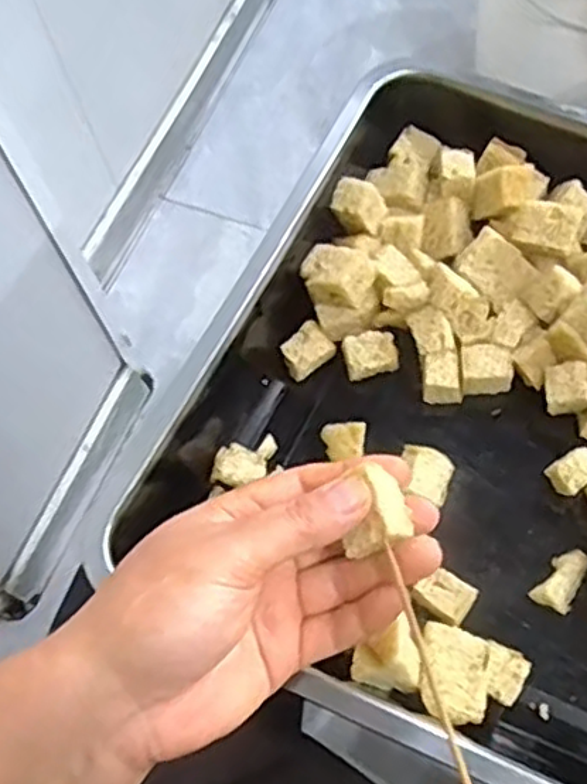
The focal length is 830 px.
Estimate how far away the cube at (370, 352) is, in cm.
49.3
